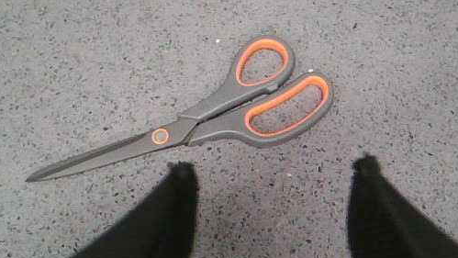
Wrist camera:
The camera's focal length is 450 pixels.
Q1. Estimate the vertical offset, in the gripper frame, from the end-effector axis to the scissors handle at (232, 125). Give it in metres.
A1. 0.068 m down

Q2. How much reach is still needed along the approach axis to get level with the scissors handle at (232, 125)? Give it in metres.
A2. 0.169 m

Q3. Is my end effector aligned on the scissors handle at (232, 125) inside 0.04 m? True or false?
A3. false

